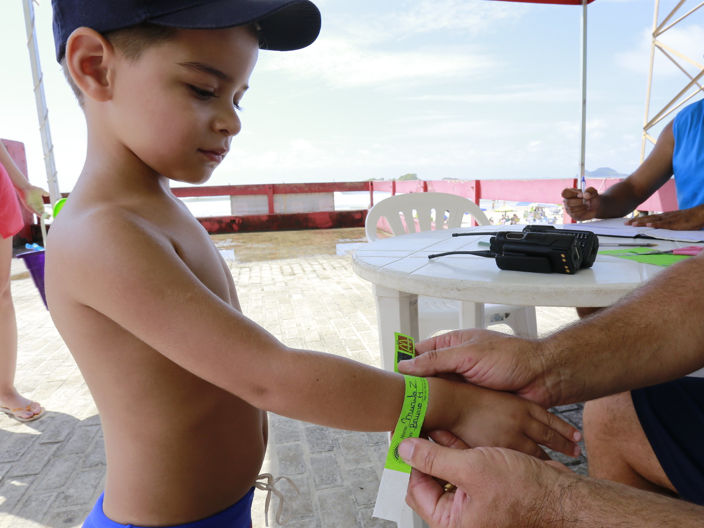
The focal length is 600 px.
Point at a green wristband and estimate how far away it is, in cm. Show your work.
Pixel: (410, 405)
Opposite edges: (402, 471), (411, 337)
Apparent size = √((411 - 402)² + (471 - 337)²) = 134 px
Real size ≈ 11.2 cm
Depth = focal length · real size / apparent size = 600 · 11.2 / 134 = 50.1 cm
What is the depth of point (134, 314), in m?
0.437
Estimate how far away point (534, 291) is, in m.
0.608
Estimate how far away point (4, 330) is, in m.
1.161
